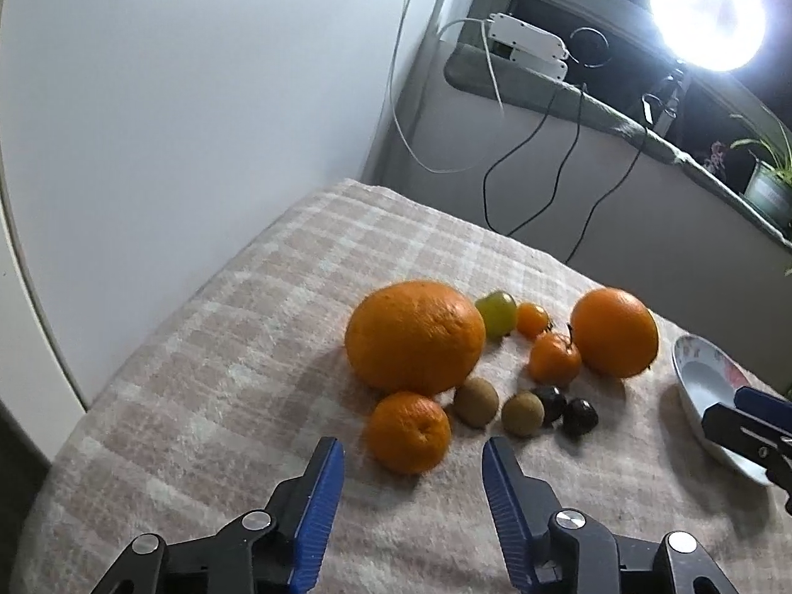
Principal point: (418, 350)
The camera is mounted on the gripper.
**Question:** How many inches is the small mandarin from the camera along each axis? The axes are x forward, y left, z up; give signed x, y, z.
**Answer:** 7.1, 0.1, -1.6

